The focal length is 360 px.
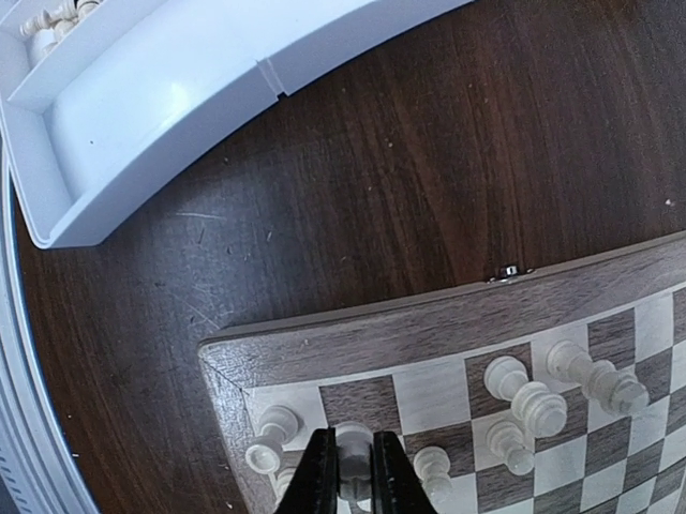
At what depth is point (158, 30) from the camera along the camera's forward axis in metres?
0.16

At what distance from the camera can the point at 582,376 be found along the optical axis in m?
0.11

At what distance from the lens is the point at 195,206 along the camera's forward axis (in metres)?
0.17

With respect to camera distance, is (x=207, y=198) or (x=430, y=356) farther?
(x=207, y=198)

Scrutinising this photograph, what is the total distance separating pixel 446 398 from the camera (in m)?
0.14

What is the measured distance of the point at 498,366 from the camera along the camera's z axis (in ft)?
0.44

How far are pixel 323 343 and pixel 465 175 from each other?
0.326 feet

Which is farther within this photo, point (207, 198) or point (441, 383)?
point (207, 198)

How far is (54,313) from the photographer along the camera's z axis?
172 mm

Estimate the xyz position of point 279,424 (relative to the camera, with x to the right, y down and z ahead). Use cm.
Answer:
(-2.9, 7.1, 13.9)

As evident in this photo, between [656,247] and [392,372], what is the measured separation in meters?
0.14

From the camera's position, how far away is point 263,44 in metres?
0.16

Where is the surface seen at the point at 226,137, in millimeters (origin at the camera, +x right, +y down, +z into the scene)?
(-59, -57, 165)

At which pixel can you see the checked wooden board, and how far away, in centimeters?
(429, 321), 14.0 centimeters

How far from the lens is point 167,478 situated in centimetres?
17.3

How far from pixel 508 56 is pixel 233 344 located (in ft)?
0.64

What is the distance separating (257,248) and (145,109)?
9.9 cm
